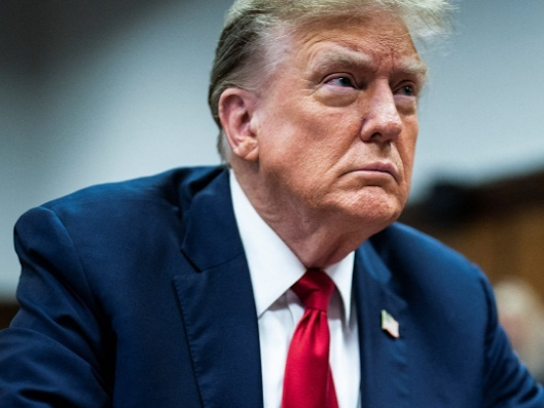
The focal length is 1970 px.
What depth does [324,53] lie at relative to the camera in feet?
12.9

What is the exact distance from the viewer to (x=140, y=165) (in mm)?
19342

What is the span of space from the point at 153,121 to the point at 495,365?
15.4 meters

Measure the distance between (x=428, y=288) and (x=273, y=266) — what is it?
0.52 meters

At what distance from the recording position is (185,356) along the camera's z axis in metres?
3.75

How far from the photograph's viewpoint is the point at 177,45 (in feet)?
62.6

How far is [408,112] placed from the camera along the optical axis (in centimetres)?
413

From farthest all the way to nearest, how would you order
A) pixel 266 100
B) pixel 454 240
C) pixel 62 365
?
1. pixel 454 240
2. pixel 266 100
3. pixel 62 365

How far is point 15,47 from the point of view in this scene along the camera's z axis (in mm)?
20887

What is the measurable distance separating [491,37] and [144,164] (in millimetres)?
4192

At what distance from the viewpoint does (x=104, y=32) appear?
65.4ft

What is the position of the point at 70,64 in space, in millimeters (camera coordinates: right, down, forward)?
(-2142, -1487, 20985)

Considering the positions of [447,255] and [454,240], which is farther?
[454,240]

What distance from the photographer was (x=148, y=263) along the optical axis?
3890mm

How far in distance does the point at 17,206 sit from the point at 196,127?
110 inches

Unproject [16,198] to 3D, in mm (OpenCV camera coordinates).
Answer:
(-2699, -54, 20902)

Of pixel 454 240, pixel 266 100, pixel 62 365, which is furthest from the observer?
pixel 454 240

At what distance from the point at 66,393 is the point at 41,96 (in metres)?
17.8

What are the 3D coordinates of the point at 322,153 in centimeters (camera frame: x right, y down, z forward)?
(10, -10, 390)

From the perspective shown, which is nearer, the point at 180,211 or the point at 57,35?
the point at 180,211

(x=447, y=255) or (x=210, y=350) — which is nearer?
(x=210, y=350)

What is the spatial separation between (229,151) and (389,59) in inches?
23.7

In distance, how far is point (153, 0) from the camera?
1957 cm
